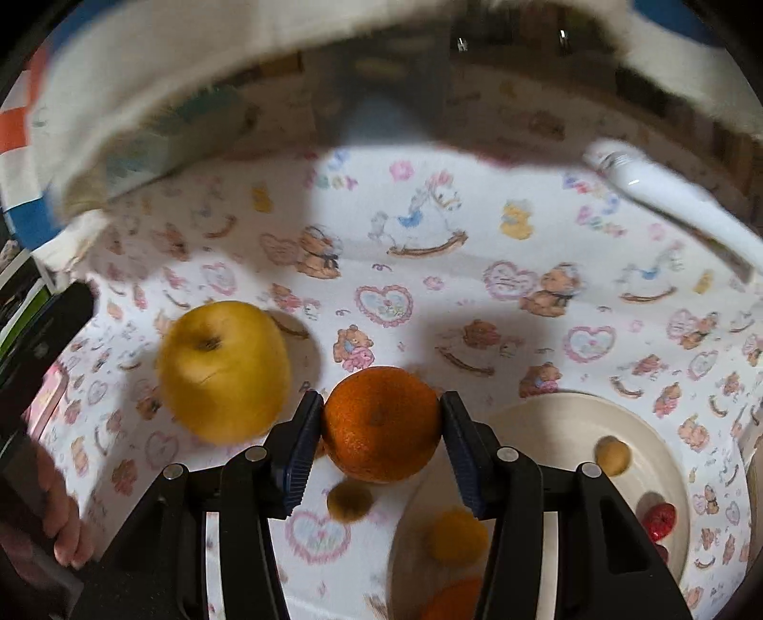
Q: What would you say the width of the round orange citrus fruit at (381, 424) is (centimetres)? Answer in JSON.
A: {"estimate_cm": 4.5}
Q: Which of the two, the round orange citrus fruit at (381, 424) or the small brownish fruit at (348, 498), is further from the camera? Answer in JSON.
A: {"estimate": "small brownish fruit"}
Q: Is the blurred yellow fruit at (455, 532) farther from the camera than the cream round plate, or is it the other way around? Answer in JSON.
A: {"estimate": "cream round plate"}
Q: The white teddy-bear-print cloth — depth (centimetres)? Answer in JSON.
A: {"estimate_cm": 16.2}
